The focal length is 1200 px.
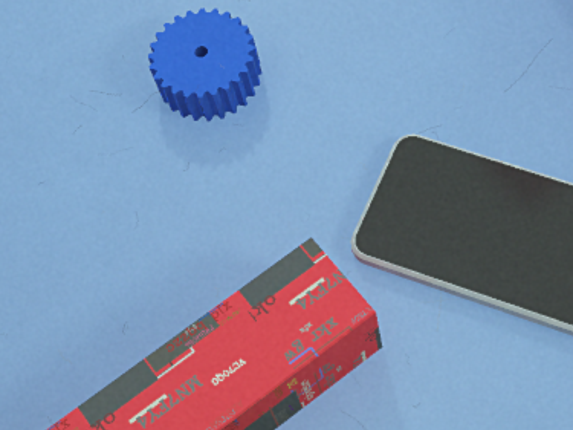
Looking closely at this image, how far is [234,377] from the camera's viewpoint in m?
0.482

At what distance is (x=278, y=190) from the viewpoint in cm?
56.6

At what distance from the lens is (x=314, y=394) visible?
1.674ft

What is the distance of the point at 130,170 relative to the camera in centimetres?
58.2

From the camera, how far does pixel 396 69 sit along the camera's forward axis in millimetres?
588

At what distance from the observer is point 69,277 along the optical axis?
0.560m

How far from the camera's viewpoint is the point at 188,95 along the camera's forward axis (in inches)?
22.46

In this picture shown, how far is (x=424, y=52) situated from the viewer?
0.590 m
